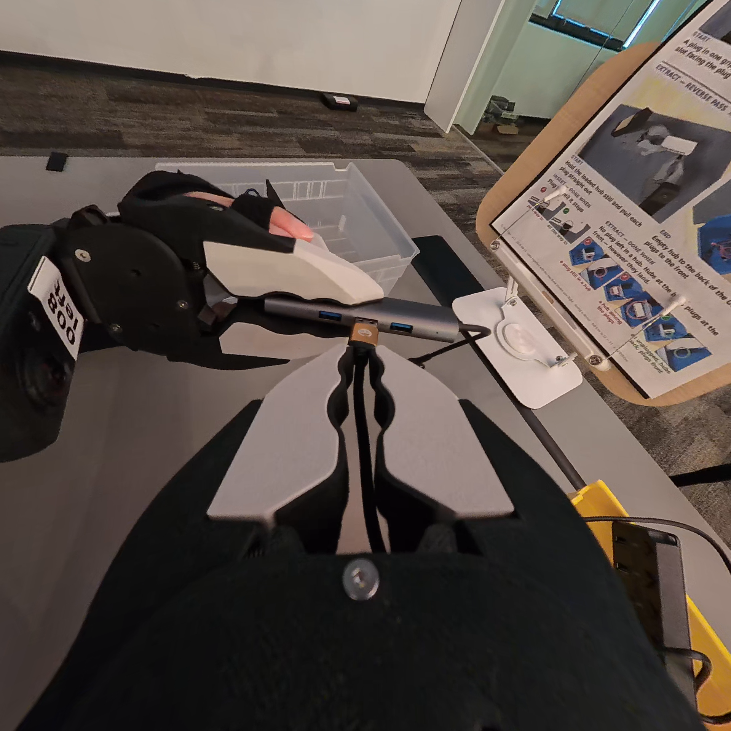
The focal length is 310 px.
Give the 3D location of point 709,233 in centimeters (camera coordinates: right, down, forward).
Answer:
(32.6, -12.5, 29.1)

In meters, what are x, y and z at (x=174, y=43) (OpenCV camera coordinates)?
(-1.184, -1.997, 1.902)

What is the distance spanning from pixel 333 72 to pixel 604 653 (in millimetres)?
3346

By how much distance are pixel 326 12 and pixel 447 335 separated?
3120 mm

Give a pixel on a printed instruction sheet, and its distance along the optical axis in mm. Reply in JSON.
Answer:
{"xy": [648, 221], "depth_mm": 320}

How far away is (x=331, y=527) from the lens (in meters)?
0.310

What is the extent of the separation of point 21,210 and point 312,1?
2.760 metres

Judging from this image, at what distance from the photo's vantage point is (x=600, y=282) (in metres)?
0.351

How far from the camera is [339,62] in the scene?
7.808 ft

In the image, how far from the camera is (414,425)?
8.6cm

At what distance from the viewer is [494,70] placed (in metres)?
2.685

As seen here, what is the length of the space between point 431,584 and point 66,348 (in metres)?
0.166

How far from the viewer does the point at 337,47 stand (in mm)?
2301

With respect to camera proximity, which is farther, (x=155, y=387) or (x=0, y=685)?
(x=155, y=387)

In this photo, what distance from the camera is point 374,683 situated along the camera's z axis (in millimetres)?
40

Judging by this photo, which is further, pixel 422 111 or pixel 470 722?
pixel 422 111

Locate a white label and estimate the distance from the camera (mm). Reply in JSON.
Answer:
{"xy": [55, 306], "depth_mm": 130}

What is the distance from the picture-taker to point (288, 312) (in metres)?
0.168

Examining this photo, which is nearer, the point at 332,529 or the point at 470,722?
the point at 470,722
